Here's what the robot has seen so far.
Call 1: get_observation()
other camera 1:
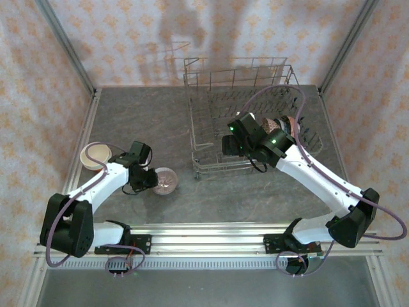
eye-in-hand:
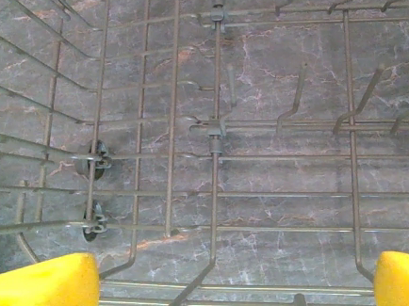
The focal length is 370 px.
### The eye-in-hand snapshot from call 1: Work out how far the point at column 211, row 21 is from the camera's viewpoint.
35.1 centimeters

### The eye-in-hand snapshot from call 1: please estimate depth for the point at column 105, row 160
34.0 centimeters

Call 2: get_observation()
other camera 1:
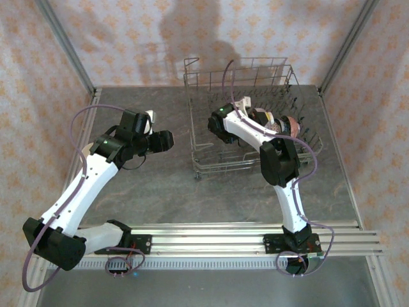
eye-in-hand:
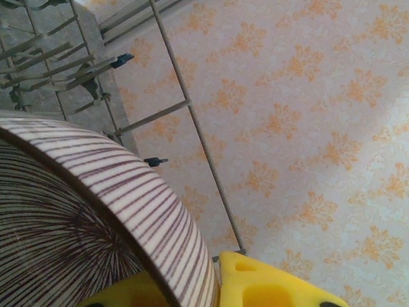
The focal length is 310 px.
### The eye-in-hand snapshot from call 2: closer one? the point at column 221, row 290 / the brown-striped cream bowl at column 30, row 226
the point at column 221, row 290

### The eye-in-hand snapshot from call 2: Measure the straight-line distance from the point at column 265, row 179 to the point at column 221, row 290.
42.7 centimeters

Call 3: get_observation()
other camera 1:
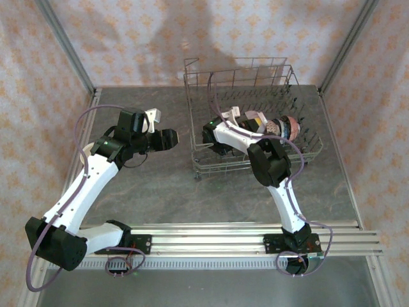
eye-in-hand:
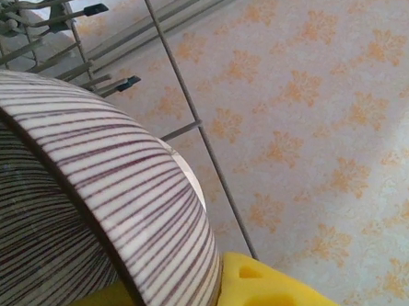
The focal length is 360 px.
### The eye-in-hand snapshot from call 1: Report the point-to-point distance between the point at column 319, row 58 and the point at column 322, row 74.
1.5 centimeters

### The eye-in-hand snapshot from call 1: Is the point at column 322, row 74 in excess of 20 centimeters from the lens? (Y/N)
Y

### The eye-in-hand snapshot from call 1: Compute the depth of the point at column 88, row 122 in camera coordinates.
35.5 centimeters

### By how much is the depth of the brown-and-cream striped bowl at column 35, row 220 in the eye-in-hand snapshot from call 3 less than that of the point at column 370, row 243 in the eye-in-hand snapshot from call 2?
30.8 centimeters

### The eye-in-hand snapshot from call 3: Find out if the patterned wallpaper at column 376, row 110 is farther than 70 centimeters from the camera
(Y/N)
N

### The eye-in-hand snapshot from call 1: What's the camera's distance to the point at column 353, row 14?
32.7 centimeters

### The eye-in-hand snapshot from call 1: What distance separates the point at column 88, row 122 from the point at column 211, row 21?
15.1 centimeters

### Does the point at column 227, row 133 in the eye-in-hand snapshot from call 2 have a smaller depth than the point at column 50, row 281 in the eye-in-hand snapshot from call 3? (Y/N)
N

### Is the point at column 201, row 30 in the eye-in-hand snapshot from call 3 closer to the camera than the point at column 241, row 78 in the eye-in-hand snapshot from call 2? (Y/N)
N

